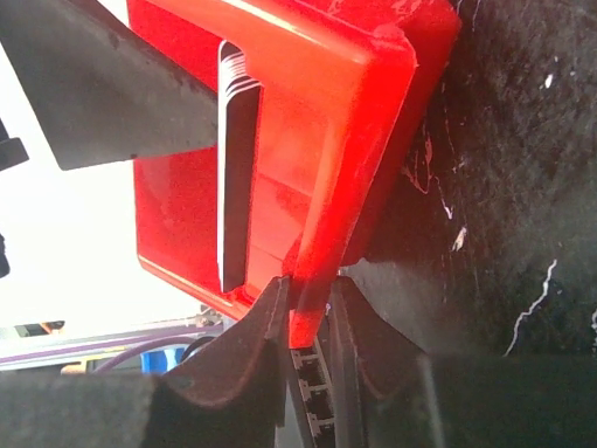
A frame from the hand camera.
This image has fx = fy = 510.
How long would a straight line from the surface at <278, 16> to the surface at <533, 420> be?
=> approx. 73 millimetres
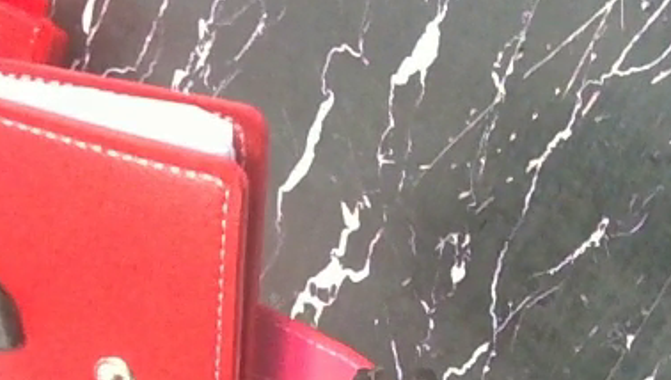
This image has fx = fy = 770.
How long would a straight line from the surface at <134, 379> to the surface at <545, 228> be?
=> approx. 154 millimetres
